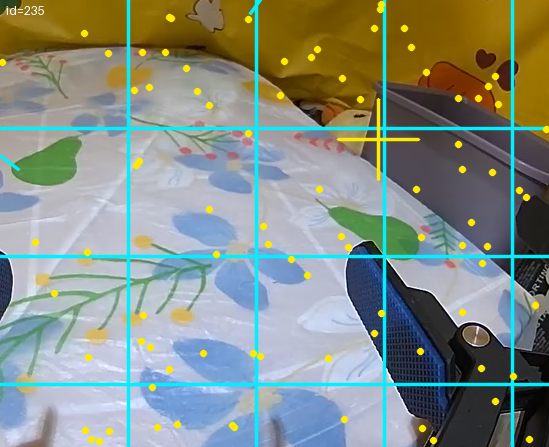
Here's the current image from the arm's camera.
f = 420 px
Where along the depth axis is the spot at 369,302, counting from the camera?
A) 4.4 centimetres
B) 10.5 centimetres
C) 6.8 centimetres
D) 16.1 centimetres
B) 10.5 centimetres
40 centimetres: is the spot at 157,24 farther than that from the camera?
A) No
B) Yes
B) Yes
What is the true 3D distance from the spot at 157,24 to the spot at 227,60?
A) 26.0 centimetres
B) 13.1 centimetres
B) 13.1 centimetres
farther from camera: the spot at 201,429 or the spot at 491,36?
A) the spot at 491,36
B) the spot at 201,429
A) the spot at 491,36
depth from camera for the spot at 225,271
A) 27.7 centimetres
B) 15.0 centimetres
A) 27.7 centimetres
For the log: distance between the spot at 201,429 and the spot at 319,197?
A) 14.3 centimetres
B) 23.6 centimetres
B) 23.6 centimetres
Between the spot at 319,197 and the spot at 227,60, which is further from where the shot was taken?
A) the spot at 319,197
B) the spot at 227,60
B) the spot at 227,60
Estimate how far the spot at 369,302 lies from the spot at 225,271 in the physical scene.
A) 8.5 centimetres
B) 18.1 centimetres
B) 18.1 centimetres
